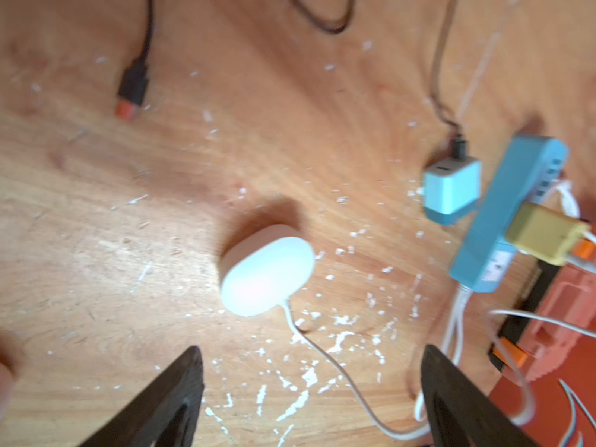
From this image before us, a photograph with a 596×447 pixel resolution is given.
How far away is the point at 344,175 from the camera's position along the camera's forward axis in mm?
176

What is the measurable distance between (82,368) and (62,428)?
0.04 metres

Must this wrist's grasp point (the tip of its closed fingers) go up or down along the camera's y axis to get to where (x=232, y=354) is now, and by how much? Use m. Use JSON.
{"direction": "down", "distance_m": 0.045}

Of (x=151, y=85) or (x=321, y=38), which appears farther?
(x=321, y=38)

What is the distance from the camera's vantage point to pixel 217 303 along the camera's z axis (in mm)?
174

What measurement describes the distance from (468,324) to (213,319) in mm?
368

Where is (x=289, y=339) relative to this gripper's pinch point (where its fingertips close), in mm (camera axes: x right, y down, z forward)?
(-12, 43, 118)

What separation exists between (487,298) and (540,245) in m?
0.17

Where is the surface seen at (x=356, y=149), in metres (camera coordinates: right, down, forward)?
(0.041, -0.049, 0.172)

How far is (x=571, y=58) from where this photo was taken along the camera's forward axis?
236mm

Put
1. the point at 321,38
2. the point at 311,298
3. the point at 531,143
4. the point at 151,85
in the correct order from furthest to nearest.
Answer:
the point at 531,143, the point at 311,298, the point at 321,38, the point at 151,85

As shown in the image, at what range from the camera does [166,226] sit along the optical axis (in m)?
0.14

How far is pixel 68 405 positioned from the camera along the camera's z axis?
0.518 ft

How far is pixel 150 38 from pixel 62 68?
1.40 inches

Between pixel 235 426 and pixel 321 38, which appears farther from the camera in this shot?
pixel 235 426

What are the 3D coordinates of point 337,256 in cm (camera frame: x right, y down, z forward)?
(3.3, 2.4, 20.3)

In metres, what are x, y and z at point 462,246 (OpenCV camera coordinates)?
(0.185, 0.023, 0.274)

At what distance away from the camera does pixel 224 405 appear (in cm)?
21.2

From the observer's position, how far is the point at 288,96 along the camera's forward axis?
5.55 inches

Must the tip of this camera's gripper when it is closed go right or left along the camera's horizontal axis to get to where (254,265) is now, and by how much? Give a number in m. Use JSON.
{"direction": "left", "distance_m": 0.029}

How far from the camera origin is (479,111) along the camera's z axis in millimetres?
209

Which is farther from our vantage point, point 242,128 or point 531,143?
point 531,143

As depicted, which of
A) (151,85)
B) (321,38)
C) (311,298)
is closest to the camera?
(151,85)

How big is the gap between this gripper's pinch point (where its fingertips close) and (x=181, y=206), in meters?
0.10

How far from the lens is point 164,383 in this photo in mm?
78

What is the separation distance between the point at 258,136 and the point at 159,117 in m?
0.05

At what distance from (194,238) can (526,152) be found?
0.994 feet
